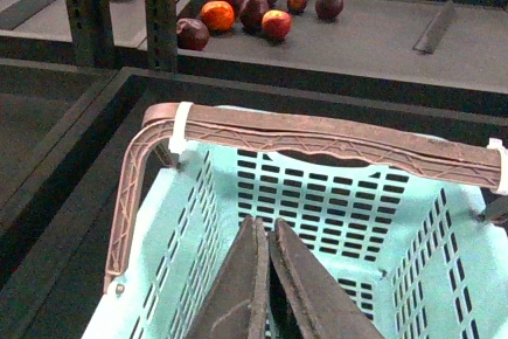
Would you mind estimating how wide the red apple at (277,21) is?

7.1 centimeters

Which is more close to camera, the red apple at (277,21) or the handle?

the handle

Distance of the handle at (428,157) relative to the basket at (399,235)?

28.1 centimeters

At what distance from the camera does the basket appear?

53.4 centimeters

